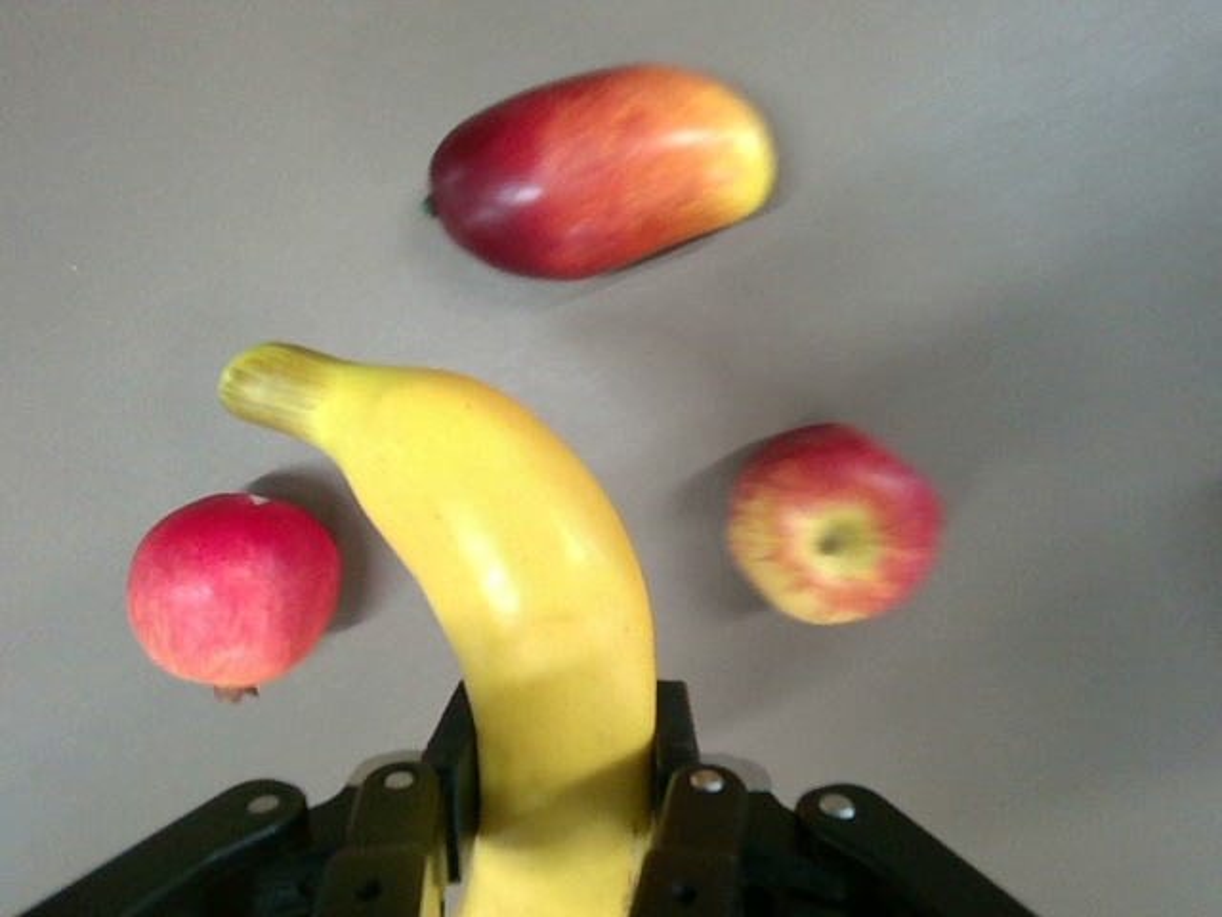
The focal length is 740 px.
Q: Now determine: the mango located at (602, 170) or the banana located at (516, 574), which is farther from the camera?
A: The mango.
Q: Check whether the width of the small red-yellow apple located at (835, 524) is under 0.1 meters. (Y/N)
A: Y.
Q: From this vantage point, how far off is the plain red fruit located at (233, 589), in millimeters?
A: 275 millimeters.
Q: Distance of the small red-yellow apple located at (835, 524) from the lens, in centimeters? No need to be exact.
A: 25 centimeters.
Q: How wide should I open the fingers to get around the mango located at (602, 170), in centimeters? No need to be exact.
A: 6 centimeters.
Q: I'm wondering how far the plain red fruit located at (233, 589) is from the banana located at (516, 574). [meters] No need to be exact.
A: 0.20 meters.
